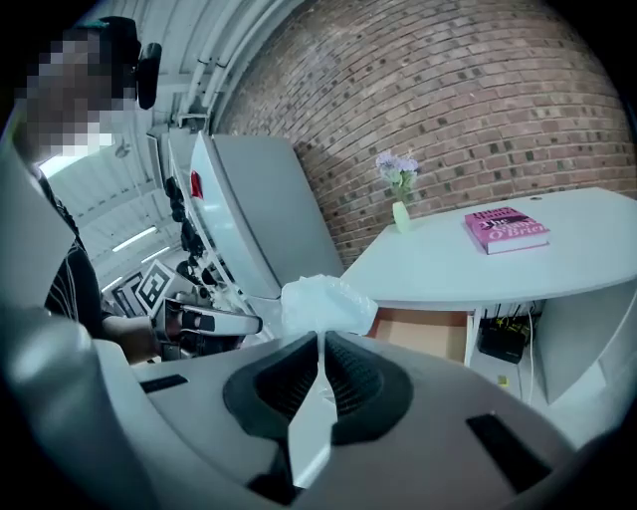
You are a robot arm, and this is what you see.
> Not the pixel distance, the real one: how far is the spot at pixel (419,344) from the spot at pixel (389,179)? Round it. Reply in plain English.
In the real scene, the spot at pixel (419,344) and the spot at pixel (389,179) are separated by 61 centimeters, point to point.
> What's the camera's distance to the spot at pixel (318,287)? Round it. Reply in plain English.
The distance between the lens and the spot at pixel (318,287) is 13 centimeters.
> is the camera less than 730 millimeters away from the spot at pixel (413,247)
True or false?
true
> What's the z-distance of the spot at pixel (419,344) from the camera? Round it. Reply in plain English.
In camera coordinates, the spot at pixel (419,344) has a depth of 37 centimeters.
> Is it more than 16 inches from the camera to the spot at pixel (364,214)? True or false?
true
